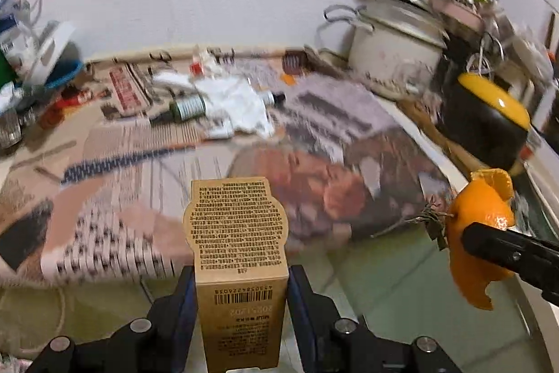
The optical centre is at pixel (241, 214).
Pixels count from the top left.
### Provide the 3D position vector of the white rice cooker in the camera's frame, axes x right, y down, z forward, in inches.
[14.0, -14.6, 19.5]

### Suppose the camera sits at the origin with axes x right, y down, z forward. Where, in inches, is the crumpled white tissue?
[-0.3, -6.8, 18.0]

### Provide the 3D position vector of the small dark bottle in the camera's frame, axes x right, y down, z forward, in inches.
[-3.4, -5.9, 16.6]

